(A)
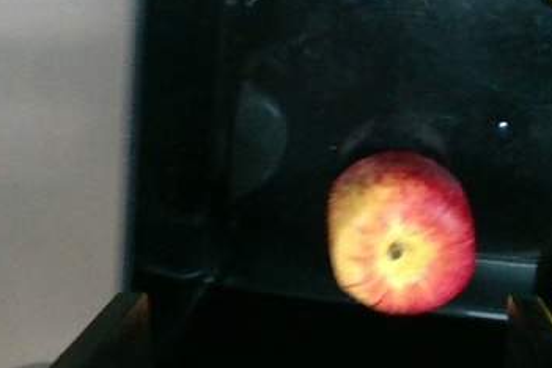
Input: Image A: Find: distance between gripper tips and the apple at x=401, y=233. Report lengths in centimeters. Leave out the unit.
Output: 10
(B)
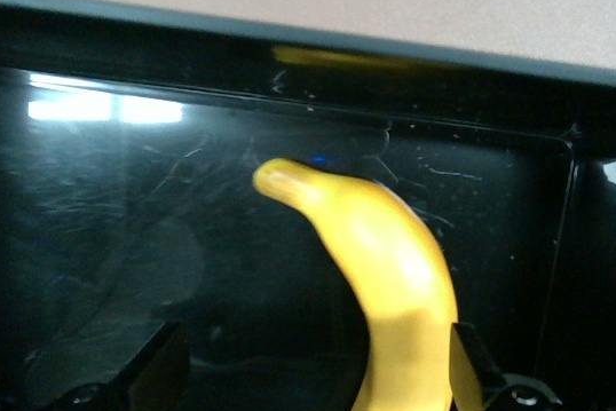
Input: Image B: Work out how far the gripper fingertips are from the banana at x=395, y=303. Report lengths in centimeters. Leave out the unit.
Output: 3
